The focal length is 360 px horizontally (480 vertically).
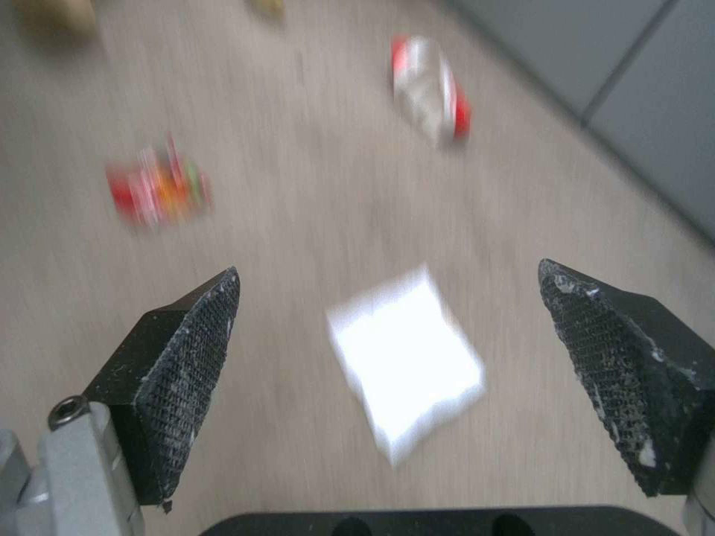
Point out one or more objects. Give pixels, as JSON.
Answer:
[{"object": "white tissue", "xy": [406, 358]}]

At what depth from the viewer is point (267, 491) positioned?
0.26 metres
